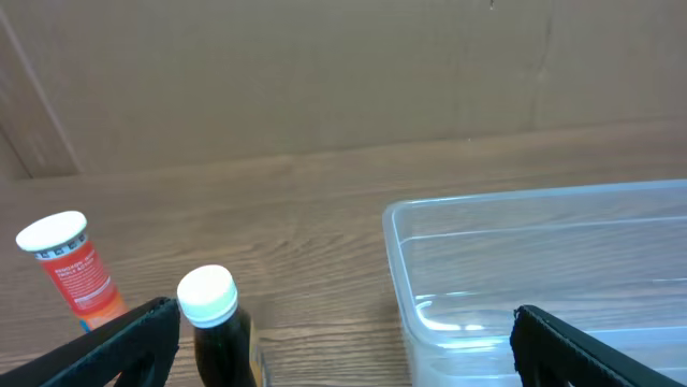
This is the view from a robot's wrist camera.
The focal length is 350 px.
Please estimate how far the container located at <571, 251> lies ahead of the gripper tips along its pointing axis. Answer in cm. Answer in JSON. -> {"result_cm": 17.5}
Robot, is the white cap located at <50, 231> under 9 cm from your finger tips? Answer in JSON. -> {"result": false}
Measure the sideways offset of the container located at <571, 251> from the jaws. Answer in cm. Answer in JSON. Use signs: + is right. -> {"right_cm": 19.6}
